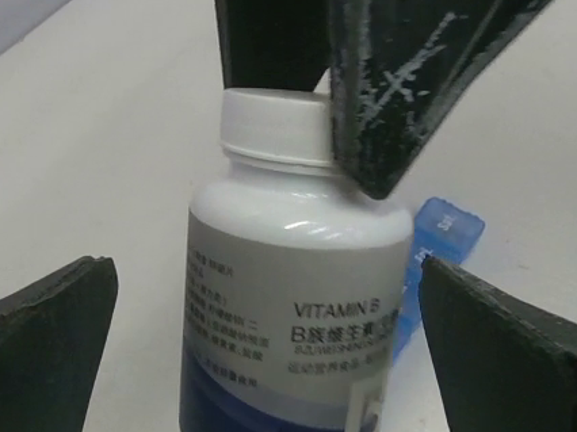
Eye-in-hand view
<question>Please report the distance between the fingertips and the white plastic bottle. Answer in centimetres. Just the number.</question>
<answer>5.1</answer>
